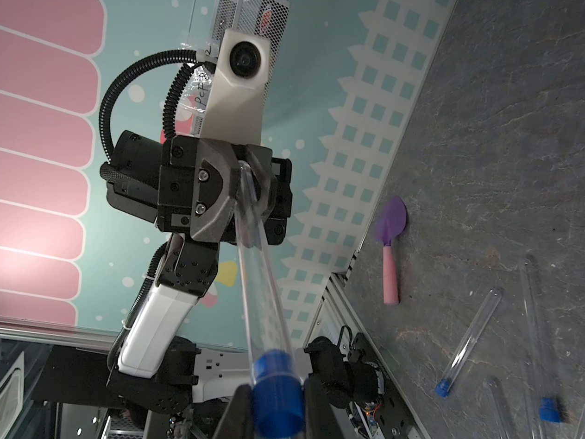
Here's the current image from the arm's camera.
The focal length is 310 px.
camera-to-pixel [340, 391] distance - 52.7 cm
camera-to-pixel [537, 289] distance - 37.2 cm
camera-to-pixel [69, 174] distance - 64.3 cm
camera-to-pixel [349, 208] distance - 81.0 cm
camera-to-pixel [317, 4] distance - 64.4 cm
